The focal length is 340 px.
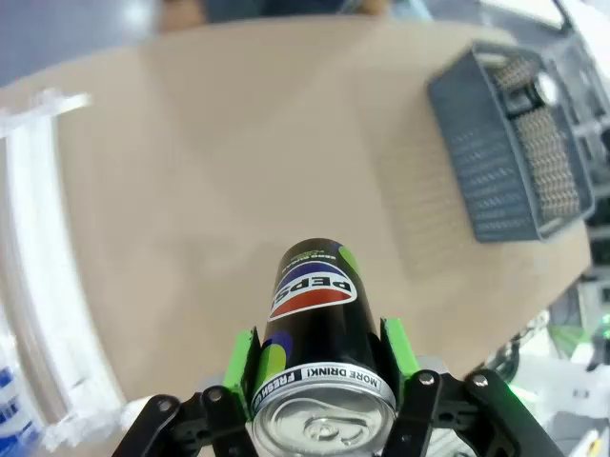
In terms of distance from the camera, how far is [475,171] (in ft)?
1.491

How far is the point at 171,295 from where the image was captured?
1.141 ft

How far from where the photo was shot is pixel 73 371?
0.964 feet

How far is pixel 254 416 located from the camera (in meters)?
0.106

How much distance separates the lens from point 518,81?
0.486 metres

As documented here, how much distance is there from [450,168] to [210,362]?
433mm

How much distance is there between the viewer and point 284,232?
1.304 ft

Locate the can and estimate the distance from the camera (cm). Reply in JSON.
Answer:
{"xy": [317, 306], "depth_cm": 13.7}

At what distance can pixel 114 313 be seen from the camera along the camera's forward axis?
0.324 metres

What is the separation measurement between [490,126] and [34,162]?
575mm

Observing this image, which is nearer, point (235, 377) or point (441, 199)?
point (235, 377)

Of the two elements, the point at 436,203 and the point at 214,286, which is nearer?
the point at 214,286

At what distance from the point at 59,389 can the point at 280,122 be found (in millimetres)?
415

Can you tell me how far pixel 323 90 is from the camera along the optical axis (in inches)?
17.11

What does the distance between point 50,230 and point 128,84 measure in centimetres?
19.8

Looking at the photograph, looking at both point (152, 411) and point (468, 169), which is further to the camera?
point (468, 169)

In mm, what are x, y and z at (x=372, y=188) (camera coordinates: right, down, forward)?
(79, -77, 443)

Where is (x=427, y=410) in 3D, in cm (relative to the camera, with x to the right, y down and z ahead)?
(3.3, 4.7, 8.8)
